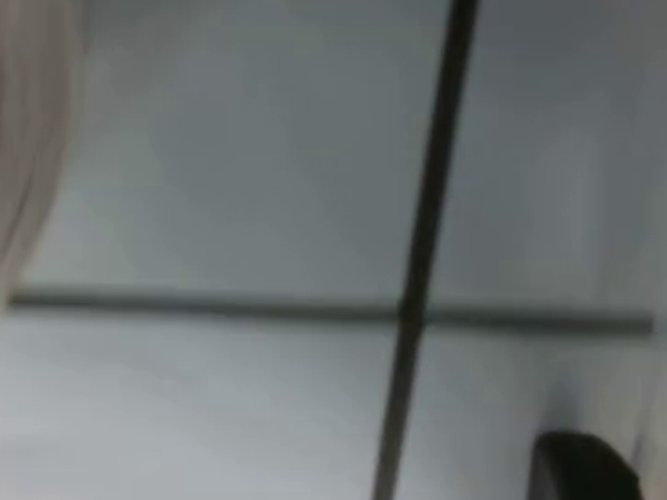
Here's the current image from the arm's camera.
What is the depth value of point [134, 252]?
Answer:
That's 4.3 inches.
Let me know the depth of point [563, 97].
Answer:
I'd estimate 4.3 inches.
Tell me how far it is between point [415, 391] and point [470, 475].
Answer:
Around 0.5 inches, point to point.
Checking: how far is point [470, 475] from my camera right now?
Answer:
Estimated at 4.9 inches.
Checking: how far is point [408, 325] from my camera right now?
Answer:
I'd say 4.5 inches.
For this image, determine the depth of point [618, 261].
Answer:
Depth: 4.6 inches.
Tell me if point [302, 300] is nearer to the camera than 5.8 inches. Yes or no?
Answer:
yes
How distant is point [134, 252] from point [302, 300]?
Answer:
Estimated: 0.7 inches.
